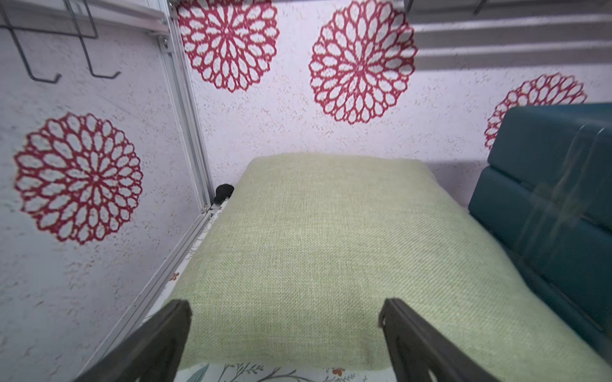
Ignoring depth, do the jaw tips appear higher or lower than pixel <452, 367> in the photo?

higher

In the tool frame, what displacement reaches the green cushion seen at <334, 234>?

right by 1.7 in, down by 1.7 in, forward by 4.2 in

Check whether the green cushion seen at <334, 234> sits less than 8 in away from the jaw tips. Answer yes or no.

yes

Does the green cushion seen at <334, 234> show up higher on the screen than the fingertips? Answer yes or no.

yes

